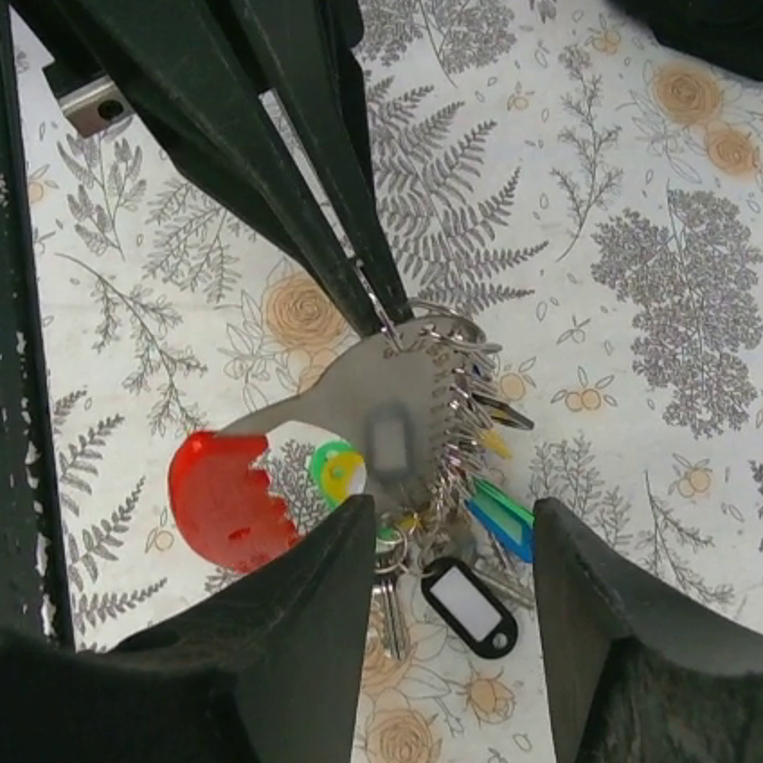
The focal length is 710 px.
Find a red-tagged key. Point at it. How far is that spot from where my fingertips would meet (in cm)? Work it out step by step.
Where the fingertips would meet: pixel (453, 515), depth ≈ 14.9 cm
Red-tagged key: pixel (227, 513), depth ≈ 18.3 cm
Ahead = object depth - fingertip depth = 18.3 - 14.9 = 3.4 cm
Right of the fingertips ≈ -5.9 cm
Down from the fingertips ≈ 0.4 cm
Total distance = √(ahead² + right² + down²) = √(3.4² + (-5.9)² + 0.4²) = 6.8 cm
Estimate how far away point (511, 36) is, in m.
0.374
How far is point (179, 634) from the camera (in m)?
0.077
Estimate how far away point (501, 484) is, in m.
0.307
